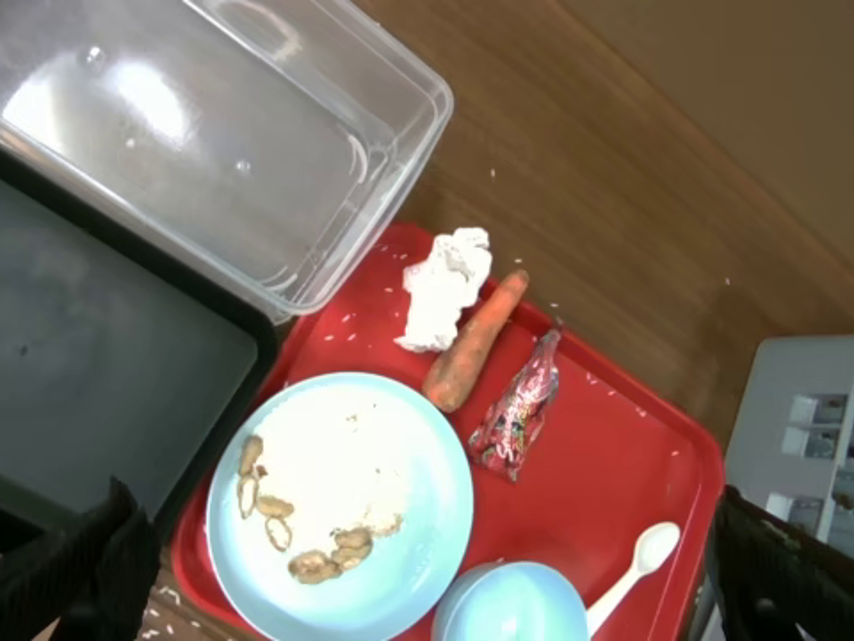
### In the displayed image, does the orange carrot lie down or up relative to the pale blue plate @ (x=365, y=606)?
up

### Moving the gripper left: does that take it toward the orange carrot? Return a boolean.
false

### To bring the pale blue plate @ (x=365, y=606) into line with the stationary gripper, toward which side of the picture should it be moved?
right

